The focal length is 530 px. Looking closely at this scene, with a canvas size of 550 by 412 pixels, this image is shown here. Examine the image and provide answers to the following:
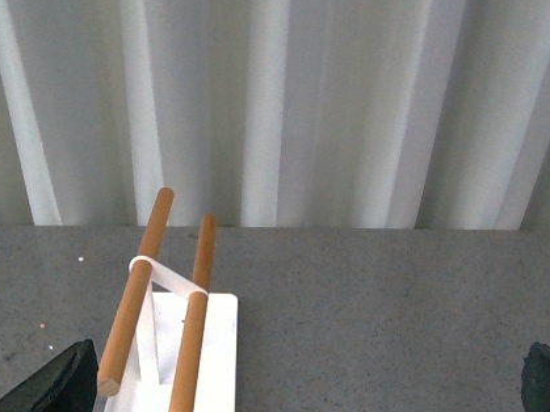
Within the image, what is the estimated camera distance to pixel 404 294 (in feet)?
1.967

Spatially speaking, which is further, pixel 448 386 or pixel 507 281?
pixel 507 281

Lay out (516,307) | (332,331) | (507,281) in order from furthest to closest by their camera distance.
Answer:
(507,281) → (516,307) → (332,331)

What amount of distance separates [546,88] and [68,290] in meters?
0.608

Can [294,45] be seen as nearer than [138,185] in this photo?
Yes

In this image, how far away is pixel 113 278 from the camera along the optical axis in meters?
0.593

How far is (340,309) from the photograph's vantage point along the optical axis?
569 mm

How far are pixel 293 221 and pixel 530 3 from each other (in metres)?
0.378

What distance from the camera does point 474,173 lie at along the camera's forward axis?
72.8 centimetres

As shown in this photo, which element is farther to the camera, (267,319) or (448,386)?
(267,319)

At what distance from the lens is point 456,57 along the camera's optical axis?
0.662 meters

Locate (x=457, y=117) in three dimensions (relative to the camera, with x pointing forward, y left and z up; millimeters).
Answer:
(711, -240, 116)

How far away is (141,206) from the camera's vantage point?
704 millimetres

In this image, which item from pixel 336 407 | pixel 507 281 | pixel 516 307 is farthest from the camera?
pixel 507 281

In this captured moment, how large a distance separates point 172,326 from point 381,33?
0.412 m

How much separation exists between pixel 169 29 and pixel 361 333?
15.13 inches

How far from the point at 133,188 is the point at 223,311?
25.4 cm

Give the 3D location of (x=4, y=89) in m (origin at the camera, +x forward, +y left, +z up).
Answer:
(0.599, 0.309, 0.133)

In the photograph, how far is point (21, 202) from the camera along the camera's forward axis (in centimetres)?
71.5

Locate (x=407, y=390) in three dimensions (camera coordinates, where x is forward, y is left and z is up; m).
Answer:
(0.467, -0.120, -0.167)

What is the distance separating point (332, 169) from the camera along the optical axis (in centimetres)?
72.6

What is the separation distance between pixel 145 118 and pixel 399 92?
30.6 centimetres

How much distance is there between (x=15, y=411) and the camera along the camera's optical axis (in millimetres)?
73
